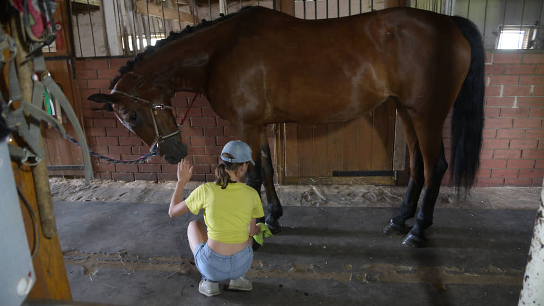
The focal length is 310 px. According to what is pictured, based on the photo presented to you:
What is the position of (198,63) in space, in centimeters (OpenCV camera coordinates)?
(-56, -69, 241)

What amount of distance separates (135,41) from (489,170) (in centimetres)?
434

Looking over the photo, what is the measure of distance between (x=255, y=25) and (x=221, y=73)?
0.47m

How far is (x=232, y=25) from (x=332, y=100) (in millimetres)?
969

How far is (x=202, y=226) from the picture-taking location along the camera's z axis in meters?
2.04

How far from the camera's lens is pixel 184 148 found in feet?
8.29

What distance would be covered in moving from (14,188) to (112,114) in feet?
10.9

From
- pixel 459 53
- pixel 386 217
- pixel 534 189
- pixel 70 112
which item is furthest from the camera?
pixel 534 189

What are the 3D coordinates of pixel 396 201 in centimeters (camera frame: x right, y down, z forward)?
(129, 50, 324)

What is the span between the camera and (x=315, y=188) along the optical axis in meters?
3.64

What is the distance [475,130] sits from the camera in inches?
95.0

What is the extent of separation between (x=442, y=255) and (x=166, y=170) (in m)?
3.16

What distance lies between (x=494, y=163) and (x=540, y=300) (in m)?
3.05

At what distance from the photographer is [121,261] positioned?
2.30 m

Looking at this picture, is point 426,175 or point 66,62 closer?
point 426,175

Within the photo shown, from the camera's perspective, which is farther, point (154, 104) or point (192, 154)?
point (192, 154)

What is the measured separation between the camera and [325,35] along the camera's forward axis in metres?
2.37

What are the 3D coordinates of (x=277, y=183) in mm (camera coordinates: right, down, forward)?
(72, 367, 3820)

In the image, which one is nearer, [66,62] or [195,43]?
[195,43]

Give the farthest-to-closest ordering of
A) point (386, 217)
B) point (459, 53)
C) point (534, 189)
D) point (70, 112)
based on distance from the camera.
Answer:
point (534, 189), point (386, 217), point (459, 53), point (70, 112)

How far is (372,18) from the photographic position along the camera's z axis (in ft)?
7.75

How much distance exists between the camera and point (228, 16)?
247 cm

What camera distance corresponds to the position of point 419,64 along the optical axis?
2.25 m
